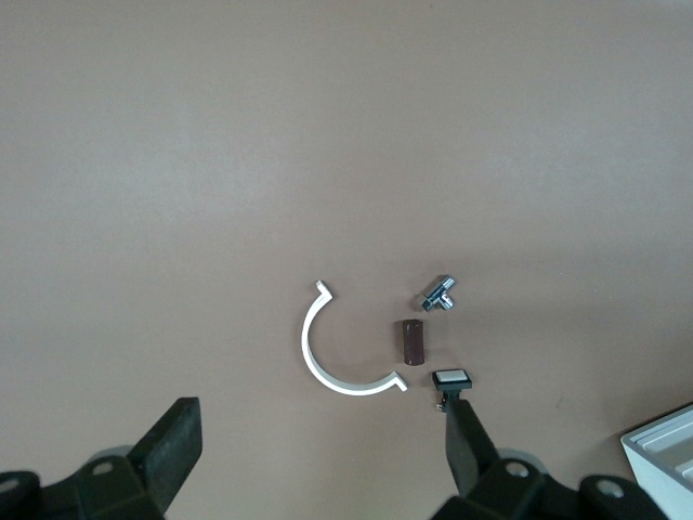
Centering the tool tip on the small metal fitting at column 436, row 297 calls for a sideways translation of 5 inches right.
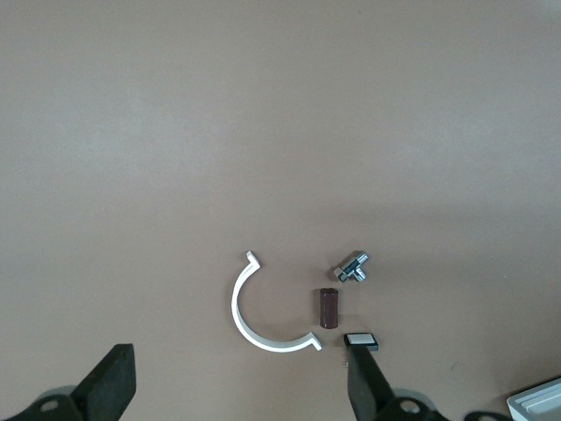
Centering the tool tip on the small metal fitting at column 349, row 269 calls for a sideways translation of 6 inches right.
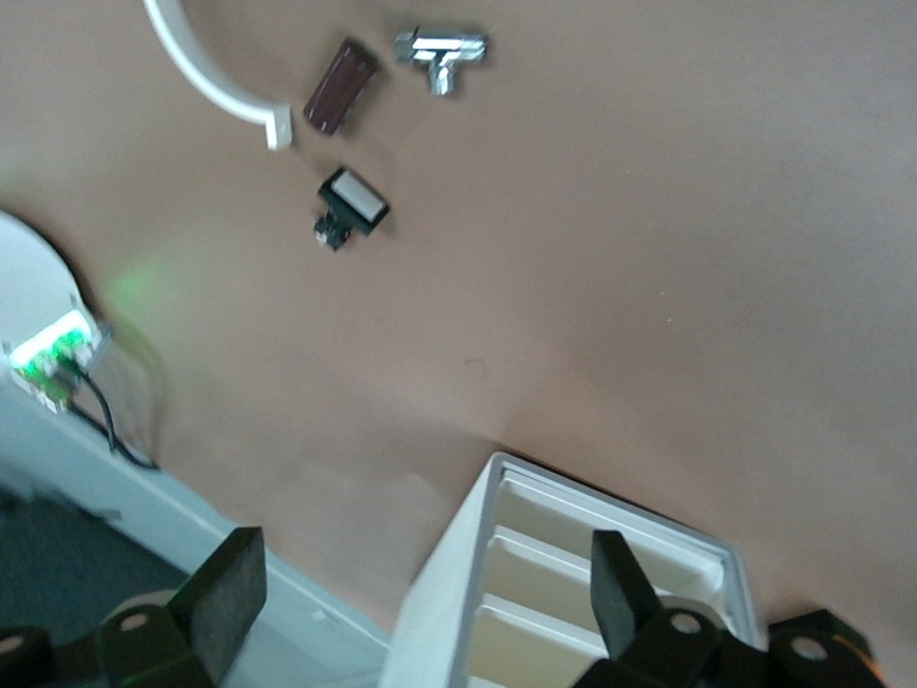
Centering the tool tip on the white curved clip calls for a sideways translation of 8 inches left.
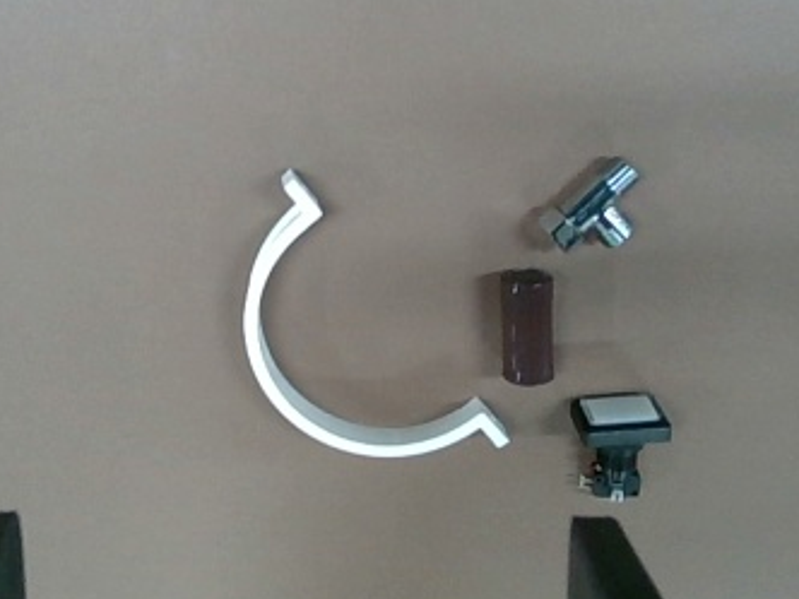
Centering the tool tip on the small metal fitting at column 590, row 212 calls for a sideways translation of 5 inches right.
